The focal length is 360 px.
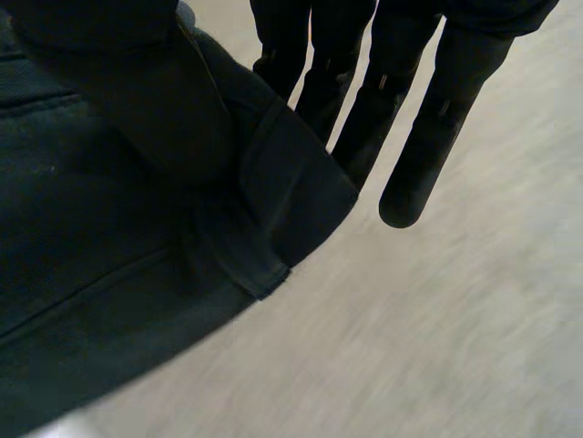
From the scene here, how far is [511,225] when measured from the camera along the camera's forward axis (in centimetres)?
56.8

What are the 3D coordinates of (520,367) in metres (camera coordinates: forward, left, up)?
(0.517, -0.338, -0.220)

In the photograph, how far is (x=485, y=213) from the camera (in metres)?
0.576

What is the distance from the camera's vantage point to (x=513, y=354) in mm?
522

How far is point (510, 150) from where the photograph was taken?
599mm

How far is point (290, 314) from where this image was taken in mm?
553

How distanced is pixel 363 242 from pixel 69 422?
515 millimetres

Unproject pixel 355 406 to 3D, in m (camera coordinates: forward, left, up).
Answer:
(0.515, -0.097, -0.275)

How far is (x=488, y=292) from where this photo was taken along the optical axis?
0.545 metres

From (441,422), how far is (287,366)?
231mm

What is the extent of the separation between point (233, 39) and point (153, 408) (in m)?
0.665

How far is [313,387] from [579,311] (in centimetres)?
41.3

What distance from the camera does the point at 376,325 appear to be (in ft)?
1.780

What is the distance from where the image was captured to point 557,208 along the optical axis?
0.571 m

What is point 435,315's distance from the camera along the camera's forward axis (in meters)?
0.541

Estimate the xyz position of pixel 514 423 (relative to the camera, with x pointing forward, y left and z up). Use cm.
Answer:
(49.9, -31.7, -29.2)

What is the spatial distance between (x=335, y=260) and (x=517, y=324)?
286 millimetres

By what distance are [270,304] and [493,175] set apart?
42.2 centimetres
